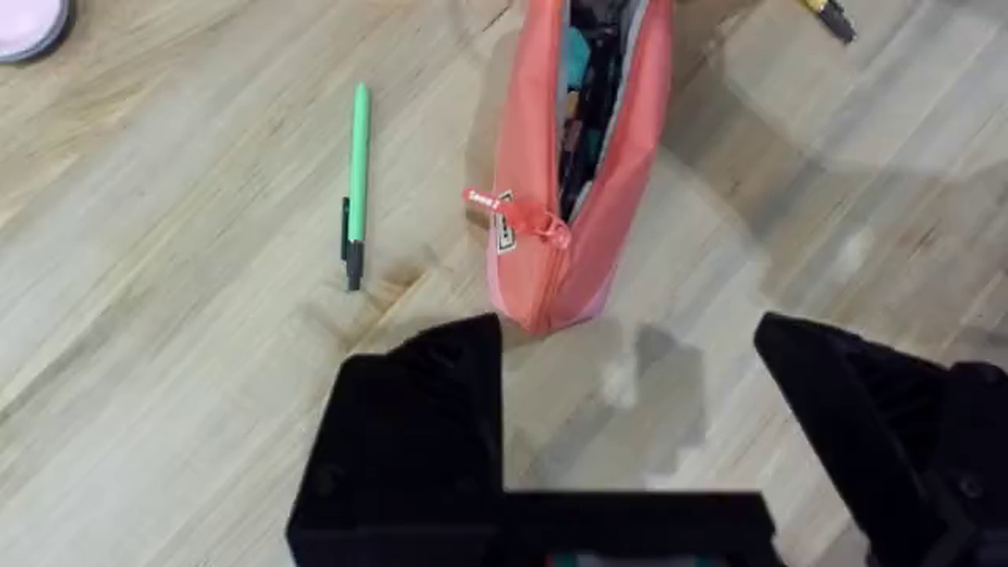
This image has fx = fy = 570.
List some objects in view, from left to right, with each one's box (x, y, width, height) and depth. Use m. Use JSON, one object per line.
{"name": "green pen", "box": [342, 83, 28, 208], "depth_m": 0.387}
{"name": "coral pencil case", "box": [463, 0, 210, 334], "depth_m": 0.375}

